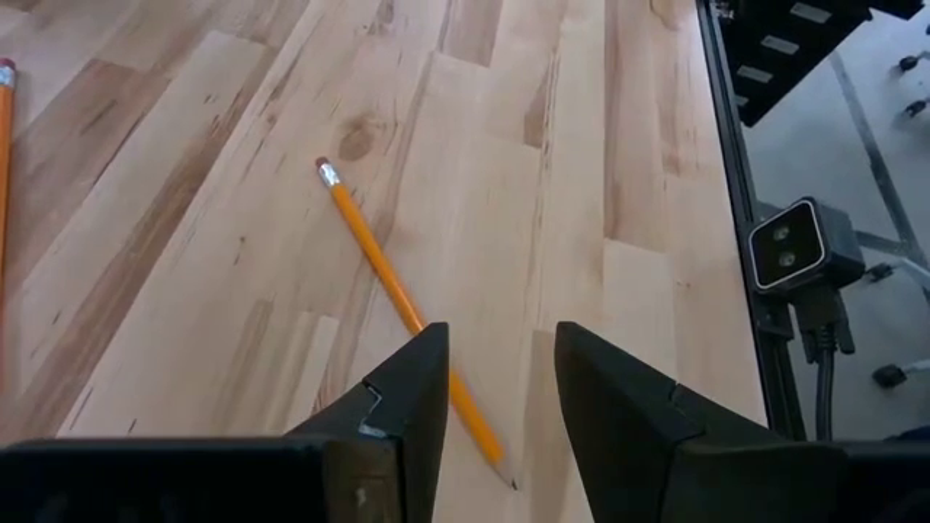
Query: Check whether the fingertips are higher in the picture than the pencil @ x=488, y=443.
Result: yep
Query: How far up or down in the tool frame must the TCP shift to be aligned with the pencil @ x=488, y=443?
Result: down 3.6 inches
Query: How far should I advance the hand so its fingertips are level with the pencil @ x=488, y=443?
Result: 2.9 inches
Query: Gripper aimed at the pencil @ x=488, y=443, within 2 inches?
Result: nope
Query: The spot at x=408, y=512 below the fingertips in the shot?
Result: yep
